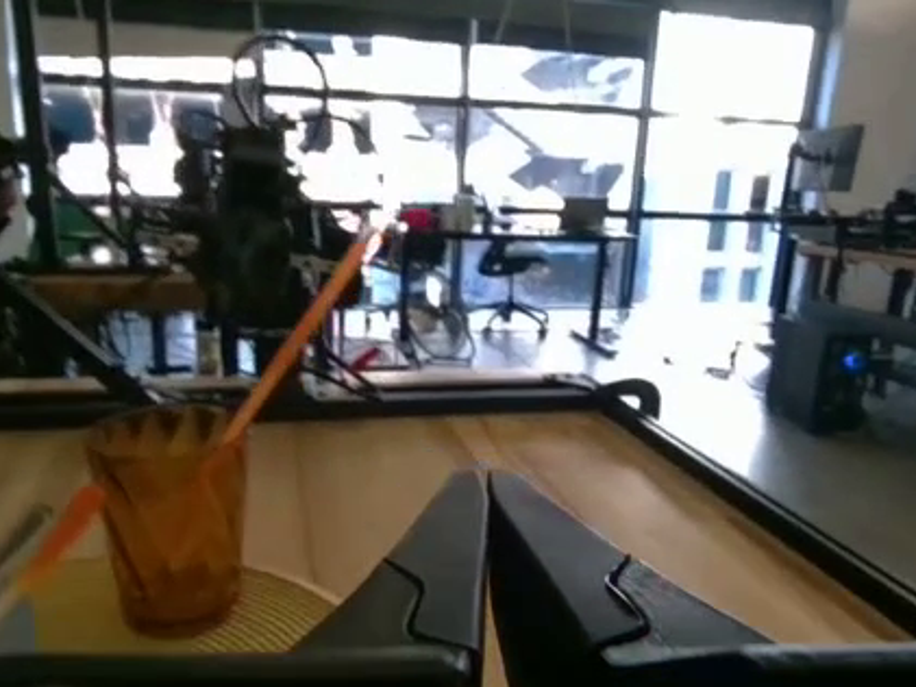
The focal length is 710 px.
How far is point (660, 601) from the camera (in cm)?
6.7
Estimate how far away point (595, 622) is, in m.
0.064
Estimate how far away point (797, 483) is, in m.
2.573
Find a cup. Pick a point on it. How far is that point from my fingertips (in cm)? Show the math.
Where the fingertips would meet: pixel (501, 509), depth ≈ 10.9 cm
Cup: pixel (166, 470), depth ≈ 35.0 cm
Ahead = object depth − fingertip depth = 35.0 − 10.9 = 24.1 cm
Right of the fingertips ≈ -14.1 cm
Down from the fingertips ≈ 2.2 cm
Distance = √(ahead² + right² + down²) = √(24.1² + (-14.1)² + 2.2²) = 28.0 cm
